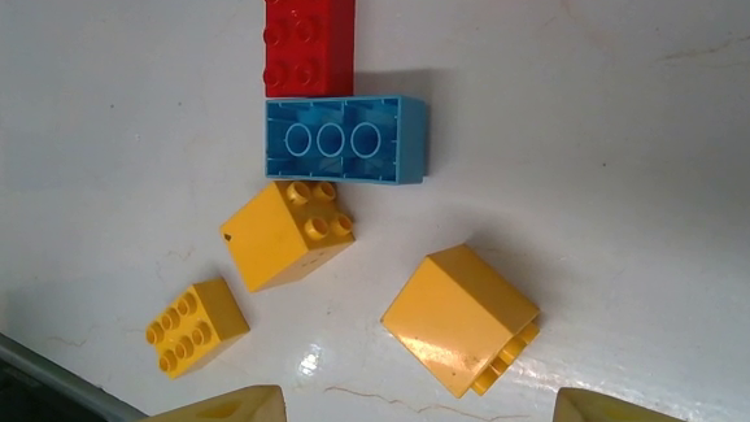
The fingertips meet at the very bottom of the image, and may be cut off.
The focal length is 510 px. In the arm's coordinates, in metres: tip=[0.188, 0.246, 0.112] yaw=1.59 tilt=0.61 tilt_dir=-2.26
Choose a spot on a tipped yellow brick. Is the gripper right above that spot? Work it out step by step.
Tipped yellow brick: pixel (461, 320)
Spot straight below the gripper: (550, 303)
Error right in the image ≈ -0.022 m
Error up in the image ≈ -0.002 m
Image right, in the arm's axes = (cos(yaw), sin(yaw)) = (cos(1.59), sin(1.59)) = (-0.019, 1.000)
Image up, in the arm's axes = (-sin(yaw), cos(yaw)) = (-1.000, -0.019)
Move = error right × image right + error up × image up = -0.022 × (-0.019, 1.000) + (-0.002) × (-1.000, -0.019) = (0.002, -0.022) m
Target = tip + move = (0.188, 0.246) + (0.002, -0.022) = (0.190, 0.224) m
Distance to move = √(0.002² + (-0.022)²) = 0.022 m
Lined up (within 0.02 m)? 0.022 ≥ 0.02, so no
